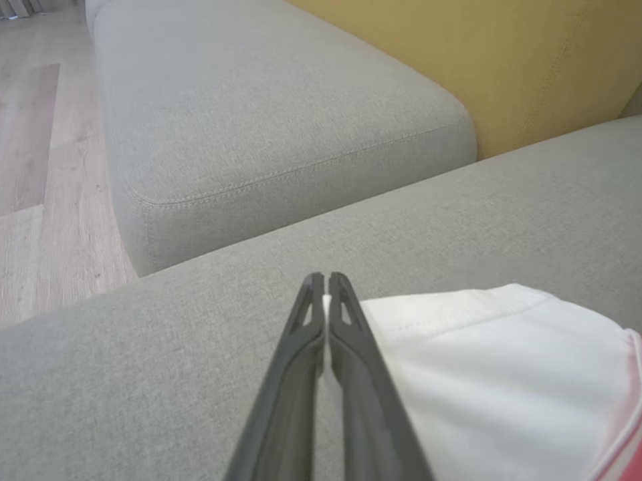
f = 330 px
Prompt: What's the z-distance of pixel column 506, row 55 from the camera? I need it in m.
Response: about 0.500 m

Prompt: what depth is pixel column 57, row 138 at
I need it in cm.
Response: about 111.8 cm

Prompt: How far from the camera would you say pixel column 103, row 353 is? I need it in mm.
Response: about 216 mm

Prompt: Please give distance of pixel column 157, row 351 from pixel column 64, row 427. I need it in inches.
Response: about 2.5 in

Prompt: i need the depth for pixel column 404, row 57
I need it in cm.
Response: about 68.6 cm

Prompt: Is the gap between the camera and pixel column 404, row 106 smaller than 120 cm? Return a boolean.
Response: true

